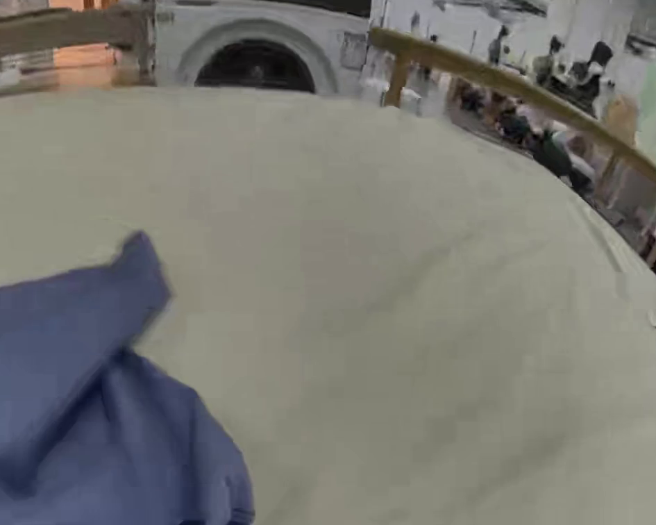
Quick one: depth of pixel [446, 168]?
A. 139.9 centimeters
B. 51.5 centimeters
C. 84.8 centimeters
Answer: B
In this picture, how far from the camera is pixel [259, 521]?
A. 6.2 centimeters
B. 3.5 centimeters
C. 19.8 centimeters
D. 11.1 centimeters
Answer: D
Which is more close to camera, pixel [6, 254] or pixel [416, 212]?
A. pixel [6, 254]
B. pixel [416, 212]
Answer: A
